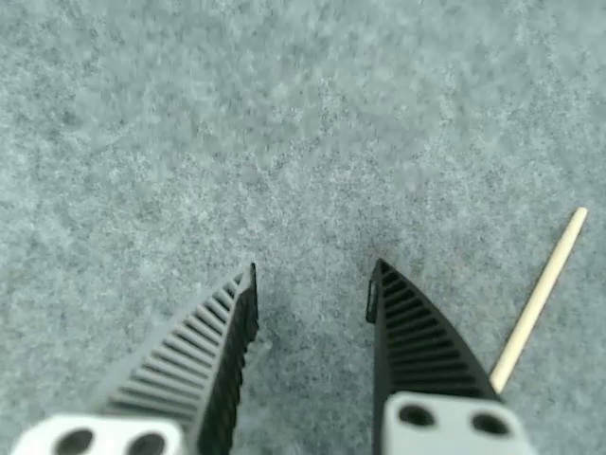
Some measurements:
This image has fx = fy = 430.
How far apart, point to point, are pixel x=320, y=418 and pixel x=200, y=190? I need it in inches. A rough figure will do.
4 inches.
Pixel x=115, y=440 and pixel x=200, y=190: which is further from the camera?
Pixel x=200, y=190.
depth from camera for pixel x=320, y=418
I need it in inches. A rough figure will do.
6 inches.
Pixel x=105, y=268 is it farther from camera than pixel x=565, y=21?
Nope.
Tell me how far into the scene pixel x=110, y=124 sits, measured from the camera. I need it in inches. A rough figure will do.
6 inches.
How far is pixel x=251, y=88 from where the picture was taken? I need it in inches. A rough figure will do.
6 inches.
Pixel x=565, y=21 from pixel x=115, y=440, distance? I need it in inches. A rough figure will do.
10 inches.
